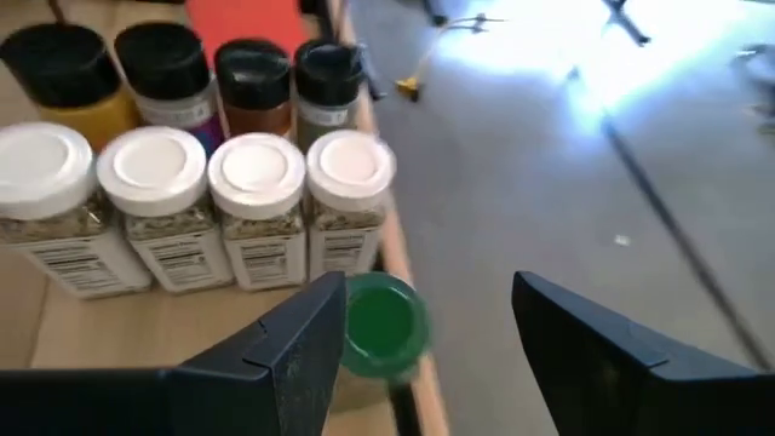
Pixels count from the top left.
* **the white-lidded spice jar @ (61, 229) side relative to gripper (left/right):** Left.
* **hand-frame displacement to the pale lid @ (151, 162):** Left: 12.1 cm, up: 1.8 cm, forward: 7.9 cm.
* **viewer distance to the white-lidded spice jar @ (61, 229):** 17.7 cm.
